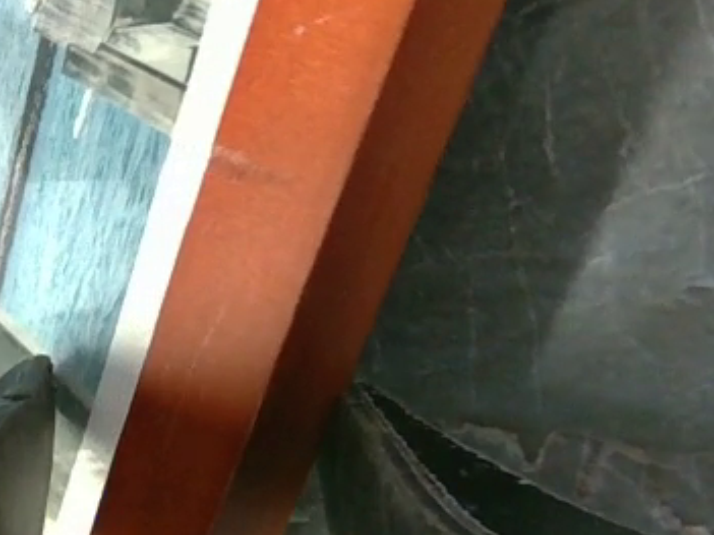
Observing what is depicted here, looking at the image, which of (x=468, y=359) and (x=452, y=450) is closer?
(x=452, y=450)

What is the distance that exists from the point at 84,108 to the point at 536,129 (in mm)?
74

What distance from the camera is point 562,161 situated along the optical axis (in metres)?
0.132

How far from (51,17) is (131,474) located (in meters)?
0.082

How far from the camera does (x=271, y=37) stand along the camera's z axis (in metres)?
0.115

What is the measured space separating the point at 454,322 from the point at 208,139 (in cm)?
4.9

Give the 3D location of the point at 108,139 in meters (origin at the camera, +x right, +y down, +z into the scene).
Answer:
(-0.042, -0.022, 0.144)

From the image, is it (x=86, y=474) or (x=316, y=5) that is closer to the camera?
(x=316, y=5)

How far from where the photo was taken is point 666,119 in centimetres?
12.5

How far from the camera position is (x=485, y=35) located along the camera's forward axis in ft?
0.382

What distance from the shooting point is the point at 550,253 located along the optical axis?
0.134m

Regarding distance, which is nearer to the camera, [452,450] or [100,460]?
[452,450]

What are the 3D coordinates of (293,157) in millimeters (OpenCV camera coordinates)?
(-9, -14, 114)

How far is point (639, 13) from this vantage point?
0.410ft

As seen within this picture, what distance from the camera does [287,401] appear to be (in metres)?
0.124

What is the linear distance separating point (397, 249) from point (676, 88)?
0.041m

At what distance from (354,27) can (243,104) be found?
0.019 meters

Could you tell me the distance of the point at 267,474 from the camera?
0.422 ft

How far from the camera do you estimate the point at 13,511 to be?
10.4 centimetres

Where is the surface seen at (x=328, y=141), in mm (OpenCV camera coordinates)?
(-4, -16, 111)

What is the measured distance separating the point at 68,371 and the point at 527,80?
8.9cm
